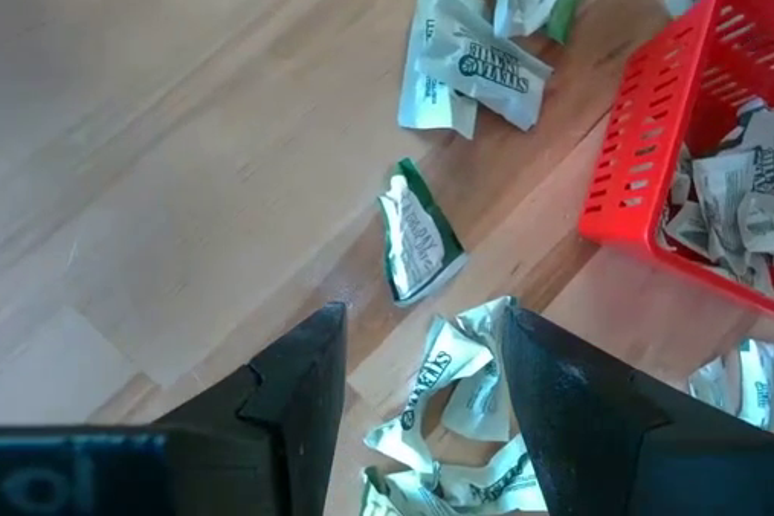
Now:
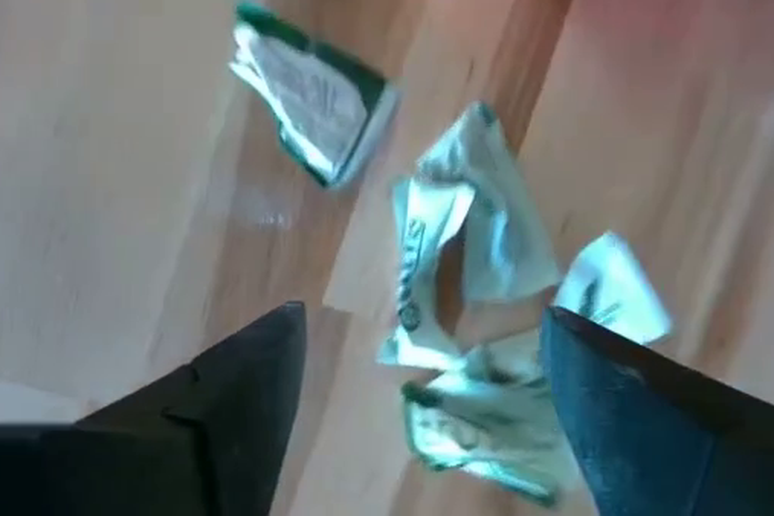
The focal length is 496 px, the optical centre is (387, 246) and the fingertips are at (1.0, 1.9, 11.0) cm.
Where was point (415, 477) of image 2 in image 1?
out of view
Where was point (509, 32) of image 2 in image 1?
[547, 258]
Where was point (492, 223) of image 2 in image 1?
[484, 380]
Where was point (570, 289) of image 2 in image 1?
[510, 450]
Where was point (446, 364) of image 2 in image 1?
[417, 464]
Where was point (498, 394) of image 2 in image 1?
[433, 505]
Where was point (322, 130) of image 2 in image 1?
[414, 264]
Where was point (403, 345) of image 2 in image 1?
[387, 437]
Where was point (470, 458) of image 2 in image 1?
out of view
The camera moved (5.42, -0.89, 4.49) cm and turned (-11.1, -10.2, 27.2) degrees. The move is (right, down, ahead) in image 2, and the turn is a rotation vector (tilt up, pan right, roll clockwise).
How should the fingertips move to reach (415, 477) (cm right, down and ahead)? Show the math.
Same point in image 1: out of view, so can't triangulate
Estimated depth ≈ 16.1 cm
Right of the camera = (x - centre x) * depth / focal length = (415 - 387) * 16.1 / 496 = 0.9 cm
Down from the camera = (y - centre y) * depth / focal length = (477 - 246) * 16.1 / 496 = 7.5 cm
From the fingertips = (right, down, depth) - fingertips = (0.9, 7.5, 16.1) - (1.0, 1.9, 11.0) = (-0.1, 5.6, 5.1) cm
Would the fingertips close on that exact spot? no
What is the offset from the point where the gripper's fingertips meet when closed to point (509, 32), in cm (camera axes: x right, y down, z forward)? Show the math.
Same point in image 1: (547, 258)
Lens distortion: small
Without the rotation = (547, 258) rotated by (11.1, 10.2, -27.2) degrees = (617, 56)
Shift in x = 617 - 509 = 108 px
Pixels from centre = 617 - 387 = 230 px
Depth = (focal length * move right - pixels from centre * move ahead) / shift = (496 * 5.42 - 230 * 4.49) / 108 = (2688.32 - 1032.7) / 108 = 1655.62 / 108 = 15.3 cm
Right of the camera = (x - centre x) * depth / focal length = (509 - 387) * 15.3 / 496 = 3.8 cm
Down from the camera = (y - centre y) * depth / focal length = (32 - 246) * 15.3 / 496 = -6.6 cm
From the fingertips = (right, down, depth) - fingertips = (3.8, -6.6, 15.3) - (1.0, 1.9, 11.0) = (2.8, -8.5, 4.3) cm
Would the fingertips close on that exact spot? no
